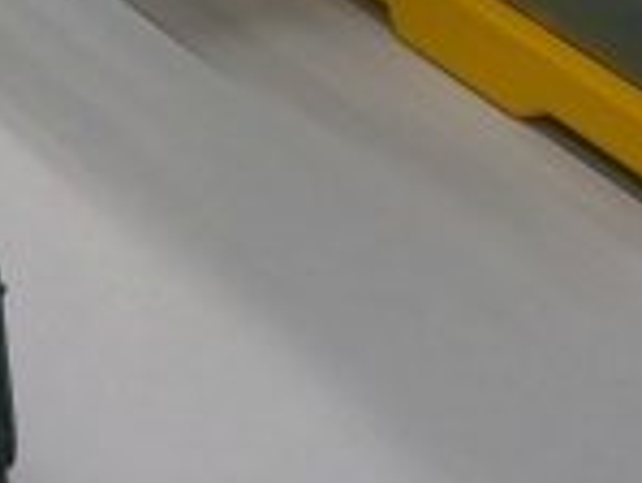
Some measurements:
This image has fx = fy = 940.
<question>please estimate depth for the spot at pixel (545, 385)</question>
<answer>0.205 m</answer>
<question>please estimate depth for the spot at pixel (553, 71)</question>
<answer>0.276 m</answer>
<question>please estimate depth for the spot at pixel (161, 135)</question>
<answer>0.228 m</answer>
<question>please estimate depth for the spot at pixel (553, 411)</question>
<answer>0.201 m</answer>
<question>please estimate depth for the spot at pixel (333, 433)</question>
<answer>0.177 m</answer>
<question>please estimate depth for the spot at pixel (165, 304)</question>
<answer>0.187 m</answer>
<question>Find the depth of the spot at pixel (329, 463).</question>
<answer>0.171 m</answer>
